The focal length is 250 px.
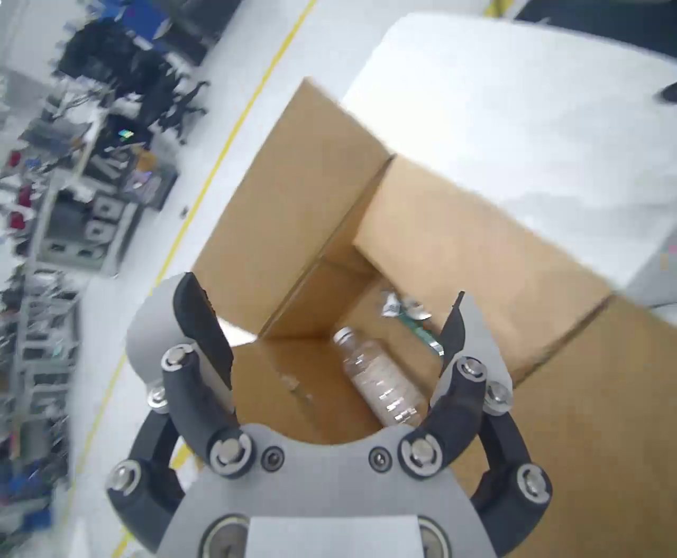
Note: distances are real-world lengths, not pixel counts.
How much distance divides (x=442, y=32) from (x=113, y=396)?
11.573 ft

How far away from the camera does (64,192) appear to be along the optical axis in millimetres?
2631

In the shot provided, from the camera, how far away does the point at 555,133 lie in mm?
326

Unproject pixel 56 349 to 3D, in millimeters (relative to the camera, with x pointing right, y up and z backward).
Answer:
(-3786, -963, -3249)

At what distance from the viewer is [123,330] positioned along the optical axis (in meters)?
2.56

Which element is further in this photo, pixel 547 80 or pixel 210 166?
pixel 210 166

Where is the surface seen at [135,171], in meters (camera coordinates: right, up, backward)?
(-1.797, 1.010, -2.261)

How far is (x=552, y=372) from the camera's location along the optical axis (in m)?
0.18

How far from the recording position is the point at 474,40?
410 mm

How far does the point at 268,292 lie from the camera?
13.64 inches

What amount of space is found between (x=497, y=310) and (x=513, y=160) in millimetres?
274

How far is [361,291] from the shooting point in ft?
1.48

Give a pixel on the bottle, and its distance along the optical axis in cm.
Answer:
(377, 381), 36.8 cm

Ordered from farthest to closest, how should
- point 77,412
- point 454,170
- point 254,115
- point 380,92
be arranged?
point 77,412 → point 254,115 → point 380,92 → point 454,170

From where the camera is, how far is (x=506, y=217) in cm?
21.3

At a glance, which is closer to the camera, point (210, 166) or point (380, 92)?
point (380, 92)

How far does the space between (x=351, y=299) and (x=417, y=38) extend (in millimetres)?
537

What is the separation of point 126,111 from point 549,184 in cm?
430.1
